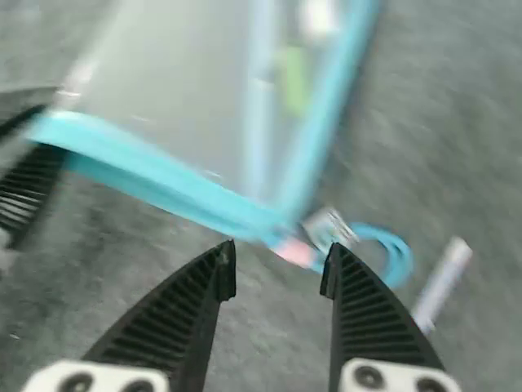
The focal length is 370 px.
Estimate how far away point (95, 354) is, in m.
0.078
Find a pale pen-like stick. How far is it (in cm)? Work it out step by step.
Location: (441, 282)
Edges: (428, 278), (451, 291)
Span in the image = √((451 − 428)² + (291 − 278)²) = 26 px
Actual span ≈ 2.1 cm
Distance from the camera = focal length × actual span / span in the image = 370 × 2.1 / 26 = 29.9 cm
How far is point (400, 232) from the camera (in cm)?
27.6
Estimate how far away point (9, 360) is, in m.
0.269
